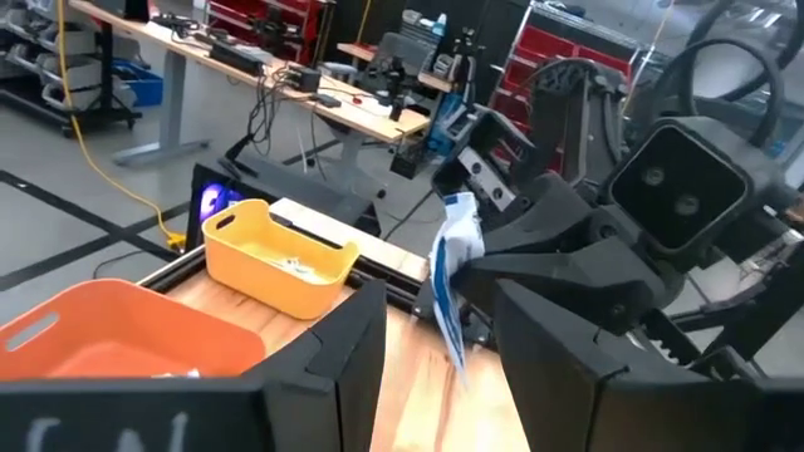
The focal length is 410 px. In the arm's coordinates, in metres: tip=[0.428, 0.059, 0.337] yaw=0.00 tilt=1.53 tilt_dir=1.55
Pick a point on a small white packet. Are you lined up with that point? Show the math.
Small white packet: pixel (459, 246)
Spot straight below the gripper: below the picture
Gap right in the picture ≈ 0.008 m
Gap up in the picture ≈ 0.033 m
Picture right, in the arm's axes = (cos(yaw), sin(yaw)) = (cos(0.00), sin(0.00)) = (1.000, 0.000)
Picture up, in the arm's axes = (-sin(yaw), cos(yaw)) = (0.000, 1.000)
Move = gap right · picture right + gap up · picture up = 0.008 · (1.000, 0.000) + 0.033 · (0.000, 1.000) = (0.008, 0.033) m
Goal = tip + move = (0.428, 0.059) + (0.008, 0.033) = (0.436, 0.092) m
Length of the move = √(0.008² + 0.033²) = 0.034 m
Lined up (within 0.02 m)? 0.034 ≥ 0.02, so no
